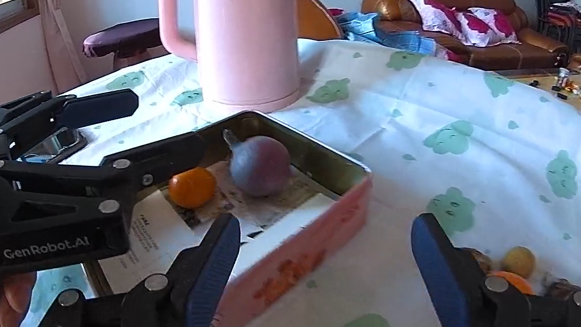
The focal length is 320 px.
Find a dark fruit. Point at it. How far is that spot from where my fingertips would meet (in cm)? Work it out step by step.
Where the fingertips would meet: at (326, 223), depth ≈ 12.9 cm
Dark fruit: at (260, 165), depth ≈ 24.2 cm
Ahead = object depth − fingertip depth = 24.2 − 12.9 = 11.3 cm
Right of the fingertips ≈ -4.9 cm
Down from the fingertips ≈ -1.3 cm
Distance = √(ahead² + right² + down²) = √(11.3² + (-4.9)² + (-1.3)²) = 12.4 cm
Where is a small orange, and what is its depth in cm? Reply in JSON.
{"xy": [190, 188], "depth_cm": 23.2}
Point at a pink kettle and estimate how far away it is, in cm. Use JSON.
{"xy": [242, 48], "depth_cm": 36.4}
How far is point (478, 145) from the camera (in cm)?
33.4
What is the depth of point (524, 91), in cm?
34.6
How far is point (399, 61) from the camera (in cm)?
42.9
